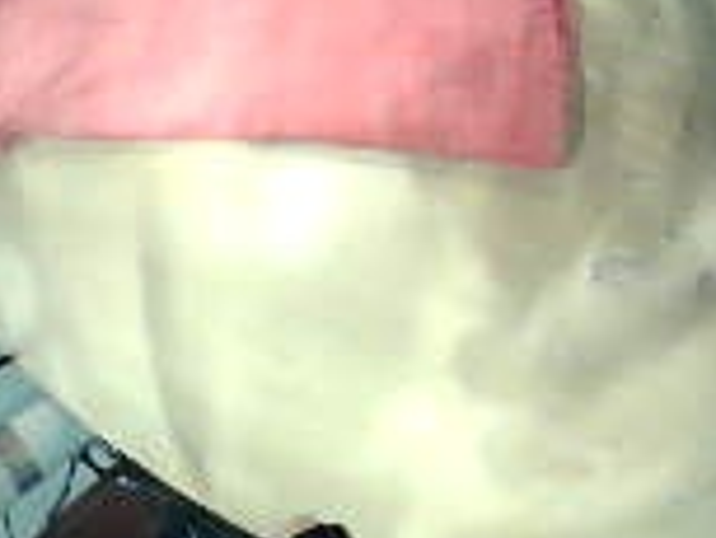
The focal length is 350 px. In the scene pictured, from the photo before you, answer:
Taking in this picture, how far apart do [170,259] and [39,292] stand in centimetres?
23.3

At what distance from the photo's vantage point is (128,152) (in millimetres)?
186

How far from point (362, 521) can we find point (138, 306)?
0.23 meters

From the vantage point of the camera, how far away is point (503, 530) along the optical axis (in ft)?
0.59

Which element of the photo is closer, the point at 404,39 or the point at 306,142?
the point at 404,39

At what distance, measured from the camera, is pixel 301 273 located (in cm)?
17.1

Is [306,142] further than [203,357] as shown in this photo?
No

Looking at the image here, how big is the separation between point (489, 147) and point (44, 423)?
57.6 cm

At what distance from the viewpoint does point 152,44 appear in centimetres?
14.9

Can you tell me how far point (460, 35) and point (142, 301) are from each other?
0.24 metres

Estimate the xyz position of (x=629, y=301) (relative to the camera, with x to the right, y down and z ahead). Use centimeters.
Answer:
(11.1, 1.1, 12.3)

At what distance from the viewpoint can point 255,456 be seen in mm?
235

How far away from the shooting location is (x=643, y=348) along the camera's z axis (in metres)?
0.12

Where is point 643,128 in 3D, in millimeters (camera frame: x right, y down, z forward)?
(104, -54, 104)

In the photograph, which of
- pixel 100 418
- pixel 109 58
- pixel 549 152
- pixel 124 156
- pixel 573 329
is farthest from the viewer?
pixel 100 418

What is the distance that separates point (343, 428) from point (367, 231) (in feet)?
0.39

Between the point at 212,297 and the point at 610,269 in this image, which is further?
the point at 212,297

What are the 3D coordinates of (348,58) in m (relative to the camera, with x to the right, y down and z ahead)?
(-0.003, -0.080, 0.124)

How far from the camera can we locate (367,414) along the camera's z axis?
18.5 centimetres

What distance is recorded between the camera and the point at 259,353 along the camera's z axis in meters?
0.20

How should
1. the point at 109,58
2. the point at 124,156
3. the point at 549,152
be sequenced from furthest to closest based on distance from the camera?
the point at 124,156, the point at 109,58, the point at 549,152

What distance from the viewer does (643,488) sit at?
0.457 feet

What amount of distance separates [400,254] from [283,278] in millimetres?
62
